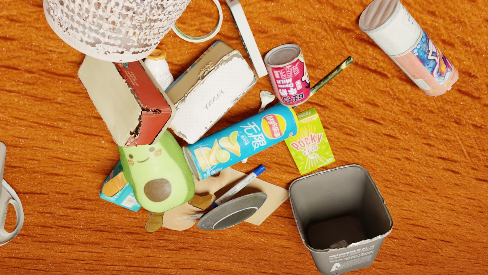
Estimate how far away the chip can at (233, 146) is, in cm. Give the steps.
Opposite edges: (188, 165), (296, 115)
Physical size parallel to the image plane: about 21.8 cm
Apparent size = sqrt((296 - 188)^2 + (165 - 115)^2) = 119 px
Focal length: about 350 px
Depth = focal length * physical size / apparent size = 350 * 21.8 / 119 = 64.1 cm
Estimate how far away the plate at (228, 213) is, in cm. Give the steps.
Opposite edges: (200, 228), (267, 195)
Physical size parallel to the image plane: about 17.4 cm
Apparent size = sqrt((267 - 200)^2 + (228 - 195)^2) = 75 px
Depth = focal length * physical size / apparent size = 350 * 17.4 / 75 = 81.2 cm
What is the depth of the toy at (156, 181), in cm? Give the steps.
Opposite edges: (100, 193), (212, 200)
Physical size parallel to the image plane: about 21.5 cm
Apparent size = sqrt((212 - 100)^2 + (200 - 193)^2) = 112 px
Depth = focal length * physical size / apparent size = 350 * 21.5 / 112 = 67.2 cm
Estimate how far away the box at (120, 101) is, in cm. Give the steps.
Opposite edges: (86, 55), (137, 145)
Physical size parallel to the image plane: about 15.9 cm
Apparent size = sqrt((137 - 86)^2 + (145 - 55)^2) = 103 px
Depth = focal length * physical size / apparent size = 350 * 15.9 / 103 = 54.0 cm
